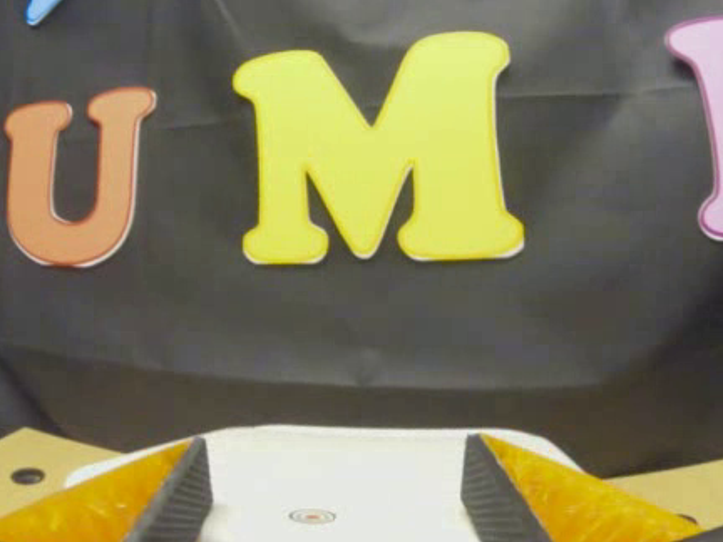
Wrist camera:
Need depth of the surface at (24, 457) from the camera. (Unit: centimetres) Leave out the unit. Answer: 69.9
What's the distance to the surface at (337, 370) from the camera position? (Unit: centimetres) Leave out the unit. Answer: 68.6
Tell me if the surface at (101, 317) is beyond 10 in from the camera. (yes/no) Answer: Yes.
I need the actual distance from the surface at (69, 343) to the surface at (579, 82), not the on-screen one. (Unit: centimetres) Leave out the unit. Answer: 85.4
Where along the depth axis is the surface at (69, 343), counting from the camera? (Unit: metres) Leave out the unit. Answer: 0.767
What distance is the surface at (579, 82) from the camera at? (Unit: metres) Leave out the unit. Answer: 0.558
